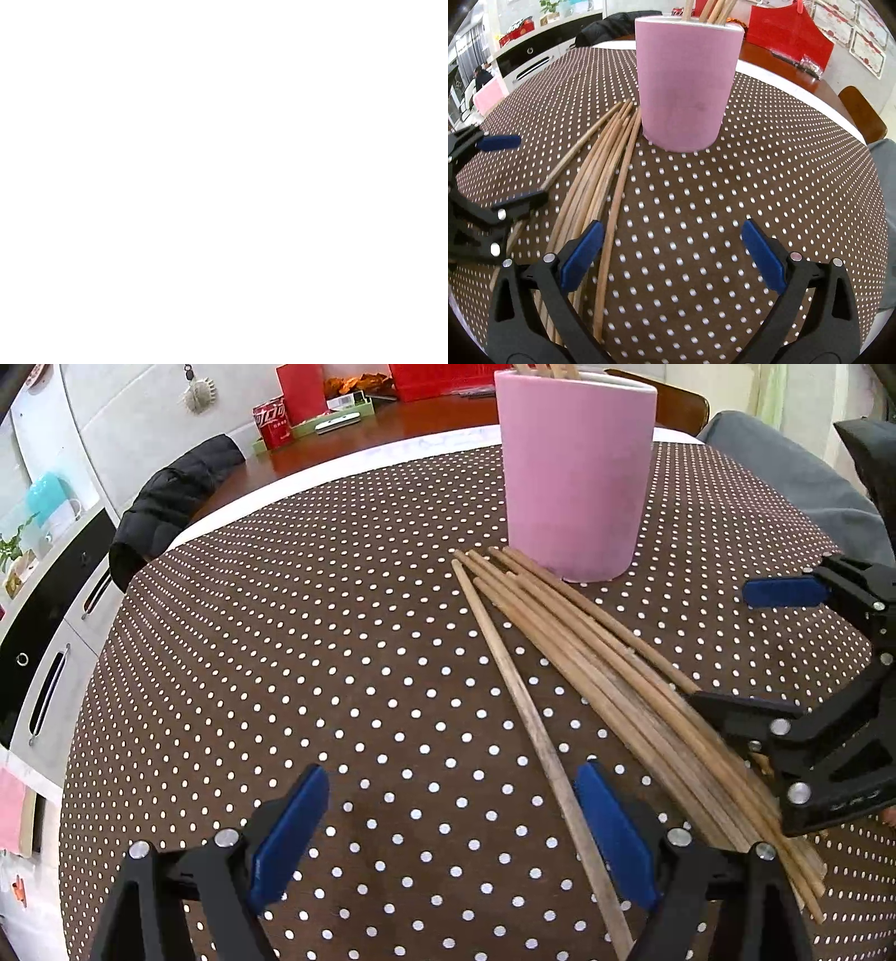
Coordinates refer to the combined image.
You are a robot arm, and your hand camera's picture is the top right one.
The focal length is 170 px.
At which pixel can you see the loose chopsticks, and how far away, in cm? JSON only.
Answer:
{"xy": [604, 179], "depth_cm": 13.1}

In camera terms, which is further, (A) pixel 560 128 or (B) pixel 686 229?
(A) pixel 560 128

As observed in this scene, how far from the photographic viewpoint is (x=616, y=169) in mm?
141

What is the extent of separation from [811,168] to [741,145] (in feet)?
0.306

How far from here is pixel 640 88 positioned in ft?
0.409

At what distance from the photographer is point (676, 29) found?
7.1cm

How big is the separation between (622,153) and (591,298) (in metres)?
0.122

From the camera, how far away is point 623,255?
10.3cm

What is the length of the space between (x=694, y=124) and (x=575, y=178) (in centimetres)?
10.8

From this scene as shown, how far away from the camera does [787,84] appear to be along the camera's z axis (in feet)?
0.884

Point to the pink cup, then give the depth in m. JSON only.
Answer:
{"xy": [685, 84], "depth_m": 0.102}

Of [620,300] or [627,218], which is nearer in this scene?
[620,300]

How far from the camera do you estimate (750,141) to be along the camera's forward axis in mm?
166

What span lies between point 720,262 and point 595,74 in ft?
1.074

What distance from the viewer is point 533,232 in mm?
102

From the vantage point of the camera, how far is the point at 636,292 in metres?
0.089

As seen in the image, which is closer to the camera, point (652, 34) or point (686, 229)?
point (652, 34)

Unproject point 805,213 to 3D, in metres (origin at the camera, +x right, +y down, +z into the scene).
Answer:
(0.121, 0.038, 0.121)

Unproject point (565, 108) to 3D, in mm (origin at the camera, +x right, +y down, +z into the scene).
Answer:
(-144, -86, 189)
